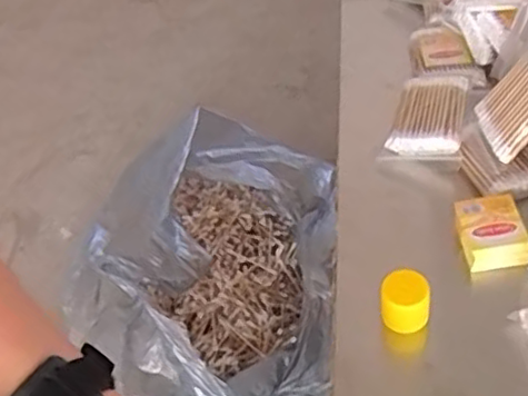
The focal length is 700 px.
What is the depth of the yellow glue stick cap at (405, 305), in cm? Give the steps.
Opposite edges: (405, 268), (405, 334)
Real size ≈ 4.1 cm
Size in the image = 334 − 268 = 66 px
Depth = focal length × real size / size in the image = 700 × 4.1 / 66 = 43.5 cm
